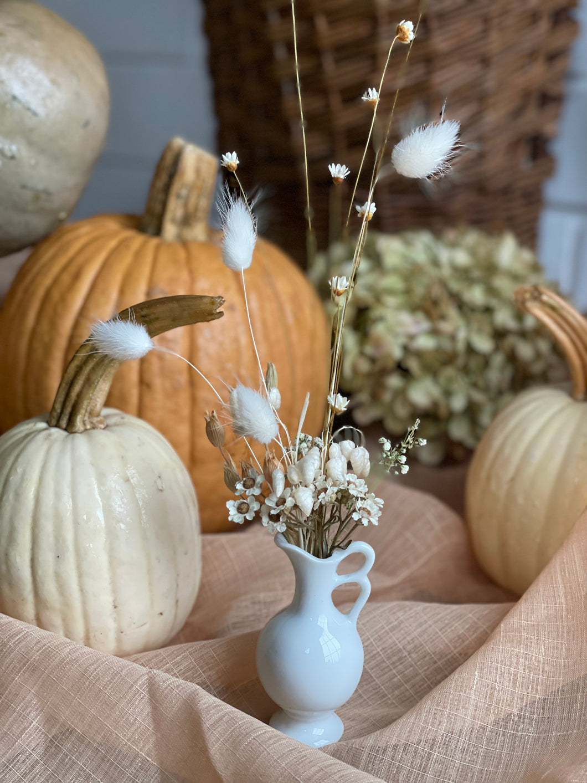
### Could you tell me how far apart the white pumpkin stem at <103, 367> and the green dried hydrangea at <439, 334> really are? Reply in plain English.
Approximately 35.4 centimeters.

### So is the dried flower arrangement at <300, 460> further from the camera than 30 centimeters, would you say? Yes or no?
yes

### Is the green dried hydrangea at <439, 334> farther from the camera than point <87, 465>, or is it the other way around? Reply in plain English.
The green dried hydrangea at <439, 334> lies farther out.

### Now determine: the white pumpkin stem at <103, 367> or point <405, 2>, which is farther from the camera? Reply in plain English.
Point <405, 2>, it's more distant.

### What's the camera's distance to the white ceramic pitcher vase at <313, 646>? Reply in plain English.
Looks like 51.5 centimeters.

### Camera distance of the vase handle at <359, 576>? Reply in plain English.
Depth: 53.1 centimeters.

